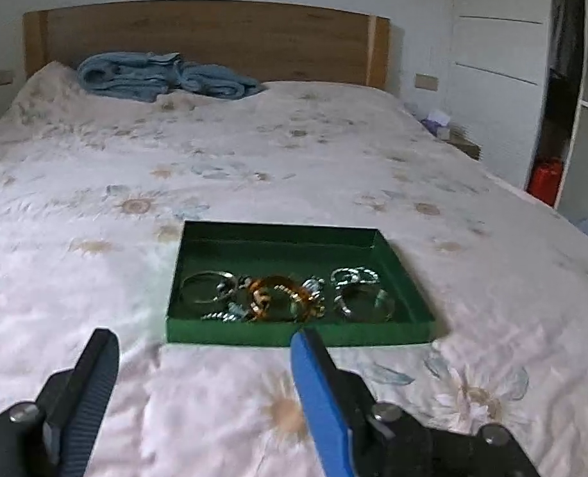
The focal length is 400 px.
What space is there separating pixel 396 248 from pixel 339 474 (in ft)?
1.87

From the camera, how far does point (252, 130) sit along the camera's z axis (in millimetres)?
1227

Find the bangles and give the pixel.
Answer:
(279,298)

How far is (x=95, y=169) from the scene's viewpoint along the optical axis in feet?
2.62

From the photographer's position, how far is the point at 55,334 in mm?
352

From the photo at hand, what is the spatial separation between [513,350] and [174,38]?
1.81 metres

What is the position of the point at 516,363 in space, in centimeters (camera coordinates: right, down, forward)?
(27.9, 14.8, 40.9)

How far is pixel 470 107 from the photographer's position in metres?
2.03

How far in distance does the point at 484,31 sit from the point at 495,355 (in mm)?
2012

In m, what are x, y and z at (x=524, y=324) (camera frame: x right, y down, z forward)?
(0.329, 0.117, 0.476)

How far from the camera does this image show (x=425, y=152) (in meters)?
1.22

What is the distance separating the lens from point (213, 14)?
1629 millimetres

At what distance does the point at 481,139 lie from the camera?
1.98 meters

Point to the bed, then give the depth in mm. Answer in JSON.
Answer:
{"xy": [19, 250], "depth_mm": 470}

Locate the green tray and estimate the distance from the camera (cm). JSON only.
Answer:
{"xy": [243, 331], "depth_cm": 38.8}

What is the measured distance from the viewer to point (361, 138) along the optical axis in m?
1.27

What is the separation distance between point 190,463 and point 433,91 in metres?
2.37

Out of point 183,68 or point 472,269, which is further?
point 183,68

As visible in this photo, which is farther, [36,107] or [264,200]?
[36,107]

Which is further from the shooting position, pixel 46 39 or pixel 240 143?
pixel 46 39
